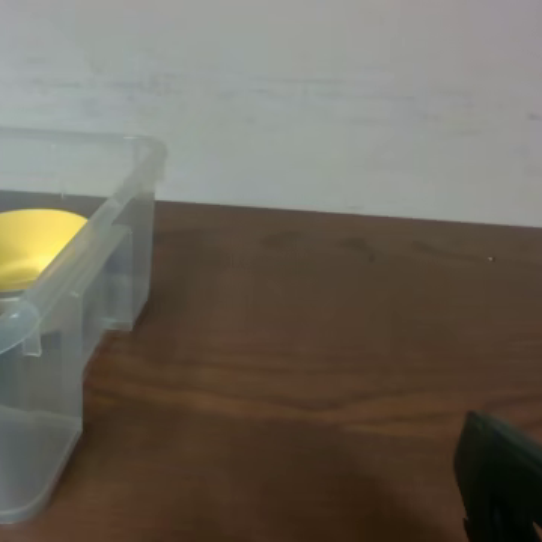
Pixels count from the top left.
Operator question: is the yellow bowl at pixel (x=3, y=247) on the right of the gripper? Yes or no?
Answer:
no
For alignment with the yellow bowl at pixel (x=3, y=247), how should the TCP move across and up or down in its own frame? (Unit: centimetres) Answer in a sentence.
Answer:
The sideways and vertical offset from the gripper's axis to the yellow bowl at pixel (x=3, y=247) is 17.1 centimetres to the left and 7.5 centimetres down.
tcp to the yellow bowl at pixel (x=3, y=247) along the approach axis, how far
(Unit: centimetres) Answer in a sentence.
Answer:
Ignoring sideways offset, the yellow bowl at pixel (x=3, y=247) is ahead of the fingertips along the approach axis by 28.8 centimetres.
